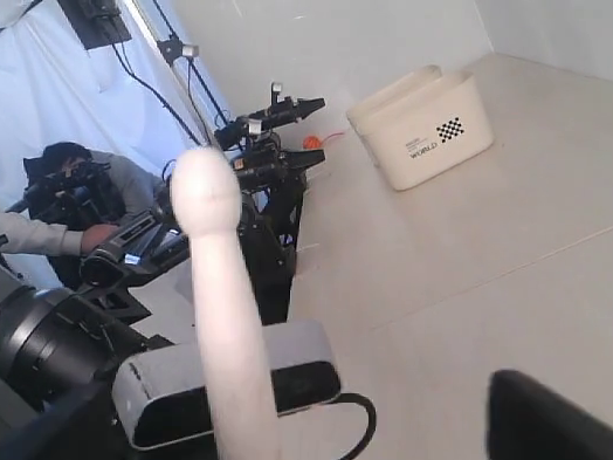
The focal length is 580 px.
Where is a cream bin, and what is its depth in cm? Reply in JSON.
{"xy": [422, 123], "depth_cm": 112.4}
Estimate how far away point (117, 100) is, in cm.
286.3
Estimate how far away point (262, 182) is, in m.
1.08
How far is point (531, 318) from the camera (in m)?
0.62
